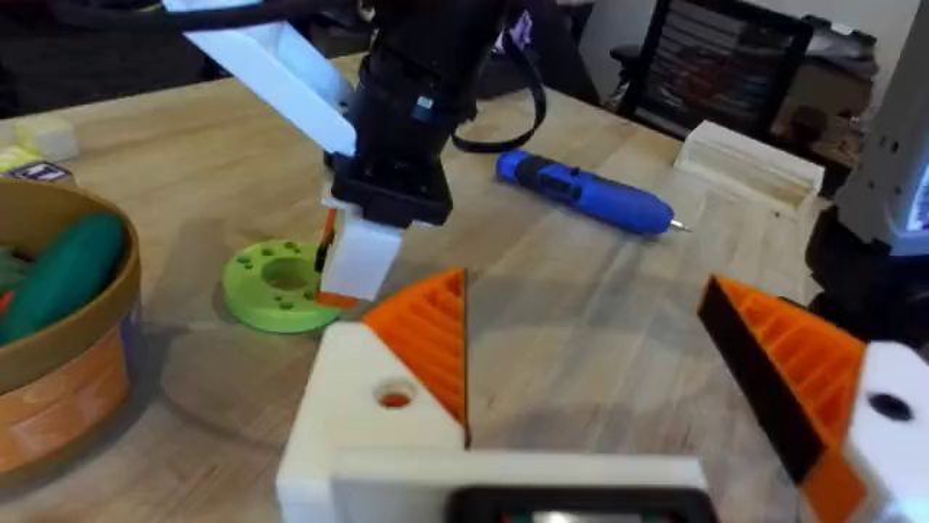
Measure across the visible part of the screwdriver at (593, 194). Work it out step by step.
Physical size: about 4.4 cm
Edges: (586, 214), (600, 178)
Size in the image = sqrt((600 - 586)^2 + (214 - 178)^2) = 39 px
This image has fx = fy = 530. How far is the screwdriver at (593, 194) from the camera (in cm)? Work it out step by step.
Depth = focal length * physical size / size in the image = 530 * 4.4 / 39 = 59.8 cm
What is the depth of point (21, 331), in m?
0.238
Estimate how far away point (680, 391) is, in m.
0.420
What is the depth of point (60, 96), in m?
2.213
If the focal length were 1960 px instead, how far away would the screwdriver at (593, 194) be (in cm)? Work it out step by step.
Depth = focal length * physical size / size in the image = 1960 * 4.4 / 39 = 221.1 cm
